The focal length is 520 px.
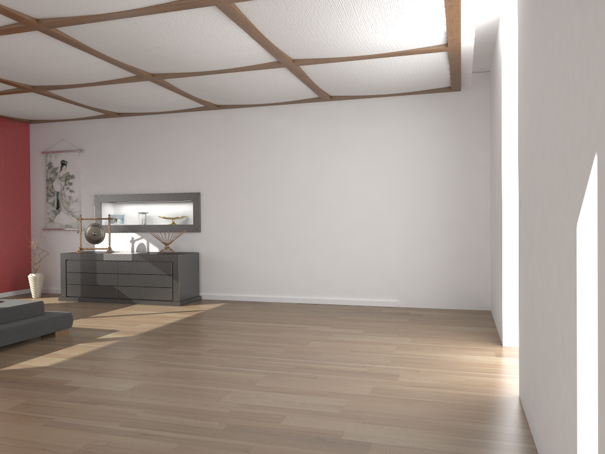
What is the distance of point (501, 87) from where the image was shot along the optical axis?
4.07 m

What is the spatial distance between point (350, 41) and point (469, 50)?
3.73ft

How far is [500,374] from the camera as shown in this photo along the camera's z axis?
131 inches

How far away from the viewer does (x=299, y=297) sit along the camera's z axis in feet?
20.8

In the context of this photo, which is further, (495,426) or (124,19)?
(124,19)

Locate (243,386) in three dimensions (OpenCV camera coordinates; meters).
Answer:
(-0.35, 0.95, 3.12)

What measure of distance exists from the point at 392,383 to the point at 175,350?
1746 millimetres

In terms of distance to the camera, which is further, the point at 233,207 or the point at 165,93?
the point at 233,207

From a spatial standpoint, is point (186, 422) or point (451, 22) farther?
point (451, 22)

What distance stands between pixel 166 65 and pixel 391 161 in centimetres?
272

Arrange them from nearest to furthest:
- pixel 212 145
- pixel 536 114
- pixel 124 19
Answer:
pixel 536 114
pixel 124 19
pixel 212 145

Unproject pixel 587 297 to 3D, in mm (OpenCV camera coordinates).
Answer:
(722, 177, 1327)

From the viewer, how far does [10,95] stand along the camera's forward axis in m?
5.65

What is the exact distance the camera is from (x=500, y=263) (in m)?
4.26

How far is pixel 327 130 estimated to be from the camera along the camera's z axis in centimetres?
622

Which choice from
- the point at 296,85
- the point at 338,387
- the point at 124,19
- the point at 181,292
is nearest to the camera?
the point at 338,387

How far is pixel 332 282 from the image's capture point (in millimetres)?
6221

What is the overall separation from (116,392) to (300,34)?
2.69 m

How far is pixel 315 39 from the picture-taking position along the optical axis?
387cm

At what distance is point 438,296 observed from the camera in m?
5.87

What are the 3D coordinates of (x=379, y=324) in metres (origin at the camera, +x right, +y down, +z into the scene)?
(0.73, 0.93, 4.97)

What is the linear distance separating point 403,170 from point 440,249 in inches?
38.5

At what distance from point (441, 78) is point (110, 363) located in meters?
3.87
